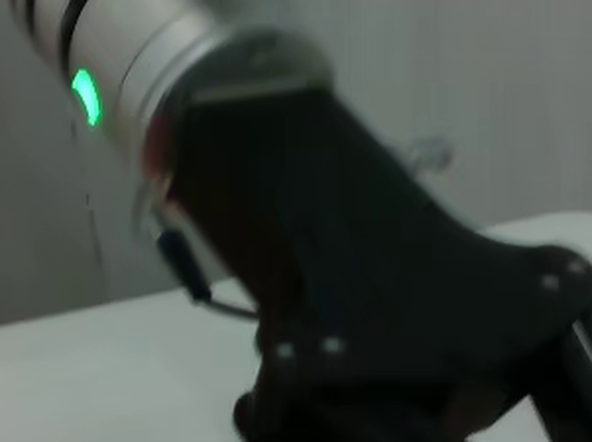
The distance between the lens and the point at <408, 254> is 27 cm.
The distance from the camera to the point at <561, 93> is 91 cm.
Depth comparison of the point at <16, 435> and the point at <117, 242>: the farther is the point at <117, 242>.
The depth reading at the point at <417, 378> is 25 cm.
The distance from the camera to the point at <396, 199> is 28 cm.
